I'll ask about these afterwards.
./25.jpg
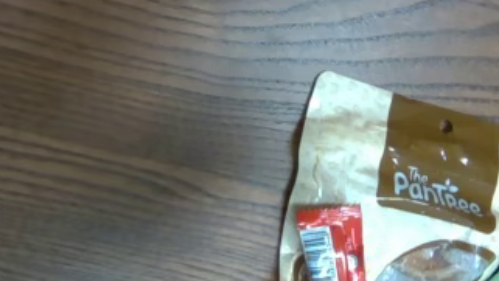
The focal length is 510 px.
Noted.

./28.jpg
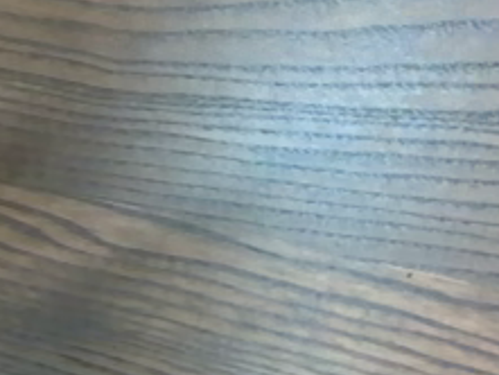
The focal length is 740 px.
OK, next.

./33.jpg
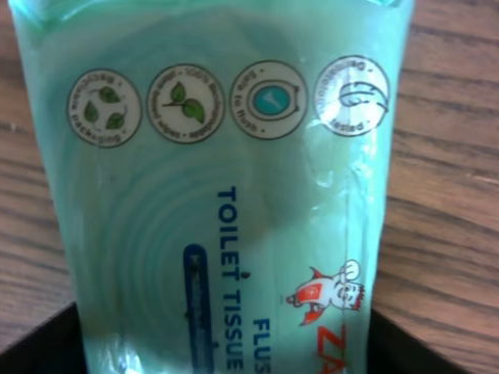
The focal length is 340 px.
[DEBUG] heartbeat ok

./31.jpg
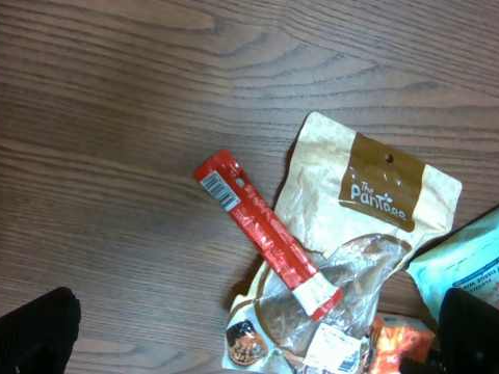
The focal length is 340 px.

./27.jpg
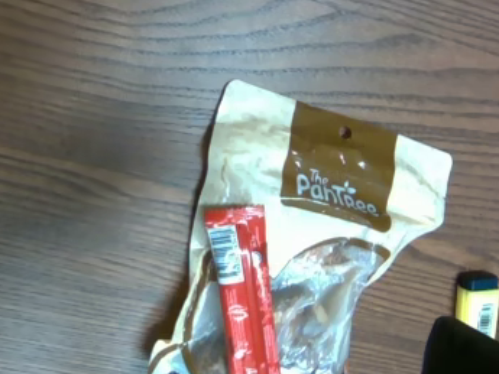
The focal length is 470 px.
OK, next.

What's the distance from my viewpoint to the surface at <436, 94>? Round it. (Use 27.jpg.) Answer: I'd say 31 centimetres.
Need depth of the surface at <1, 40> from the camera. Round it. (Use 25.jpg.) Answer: Around 25 centimetres.
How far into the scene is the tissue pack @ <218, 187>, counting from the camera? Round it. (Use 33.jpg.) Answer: Depth: 6 centimetres.
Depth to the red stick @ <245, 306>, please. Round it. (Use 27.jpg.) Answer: I'd estimate 27 centimetres.
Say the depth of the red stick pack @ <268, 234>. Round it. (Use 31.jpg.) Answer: Around 27 centimetres.
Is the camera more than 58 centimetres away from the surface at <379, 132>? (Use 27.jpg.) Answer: Nope.
